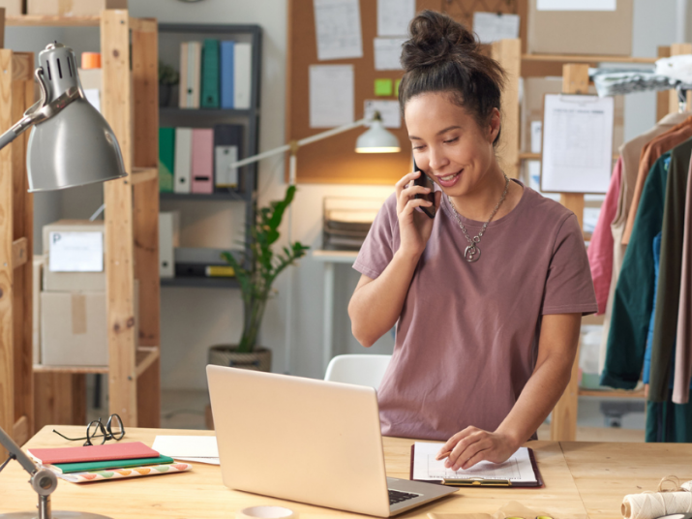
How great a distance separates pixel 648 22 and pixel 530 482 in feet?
12.5

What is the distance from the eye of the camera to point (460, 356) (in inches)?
62.2

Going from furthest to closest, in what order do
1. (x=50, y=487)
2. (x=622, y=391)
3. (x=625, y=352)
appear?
1. (x=622, y=391)
2. (x=625, y=352)
3. (x=50, y=487)

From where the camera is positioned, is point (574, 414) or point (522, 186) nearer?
point (522, 186)

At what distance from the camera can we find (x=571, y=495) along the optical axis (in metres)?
1.38

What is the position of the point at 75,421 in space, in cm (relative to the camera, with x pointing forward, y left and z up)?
(353, 110, -66)

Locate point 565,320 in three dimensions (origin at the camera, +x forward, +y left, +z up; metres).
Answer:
(1.56, -0.39, -0.11)

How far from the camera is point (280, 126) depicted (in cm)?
481

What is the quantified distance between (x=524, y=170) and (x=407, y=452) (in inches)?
112

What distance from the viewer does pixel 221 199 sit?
473cm

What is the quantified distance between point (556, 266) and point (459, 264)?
169mm

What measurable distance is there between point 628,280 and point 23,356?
186 centimetres

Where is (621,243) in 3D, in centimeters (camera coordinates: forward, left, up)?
(286, -88, 5)

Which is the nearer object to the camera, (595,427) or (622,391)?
(622,391)

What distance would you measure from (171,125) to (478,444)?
12.1 ft

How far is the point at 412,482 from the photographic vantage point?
4.50 feet

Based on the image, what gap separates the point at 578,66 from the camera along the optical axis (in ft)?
9.81

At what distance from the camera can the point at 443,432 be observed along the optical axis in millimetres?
1598

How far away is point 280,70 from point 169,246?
1140 millimetres

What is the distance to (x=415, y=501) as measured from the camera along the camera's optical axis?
1.28 meters

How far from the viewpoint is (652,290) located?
270 cm

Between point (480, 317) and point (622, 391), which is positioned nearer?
point (480, 317)

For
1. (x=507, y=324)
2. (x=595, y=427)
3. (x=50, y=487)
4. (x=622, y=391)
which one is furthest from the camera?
(x=595, y=427)
